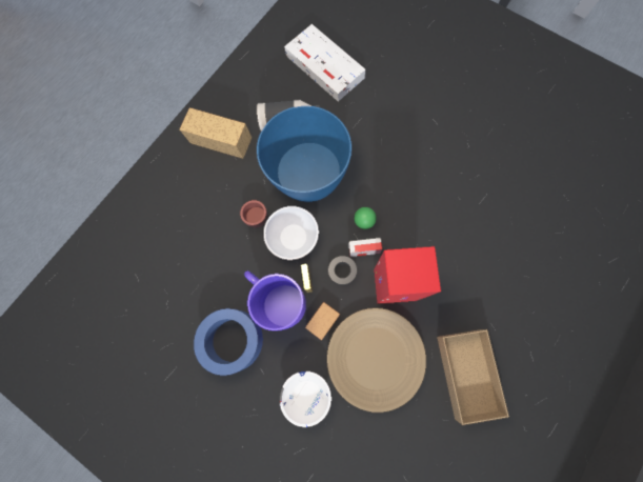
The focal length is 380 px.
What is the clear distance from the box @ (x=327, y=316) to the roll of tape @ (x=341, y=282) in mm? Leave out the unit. 43
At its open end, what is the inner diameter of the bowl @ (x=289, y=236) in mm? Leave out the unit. 97
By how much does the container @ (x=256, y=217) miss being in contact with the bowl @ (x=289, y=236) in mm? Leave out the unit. 13
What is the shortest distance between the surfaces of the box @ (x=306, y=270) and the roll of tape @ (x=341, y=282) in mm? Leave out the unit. 36
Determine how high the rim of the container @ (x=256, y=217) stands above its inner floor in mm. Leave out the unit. 26
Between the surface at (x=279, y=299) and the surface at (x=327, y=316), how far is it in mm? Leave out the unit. 99
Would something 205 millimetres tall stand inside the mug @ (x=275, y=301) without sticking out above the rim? no
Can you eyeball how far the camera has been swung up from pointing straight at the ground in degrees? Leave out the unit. 13
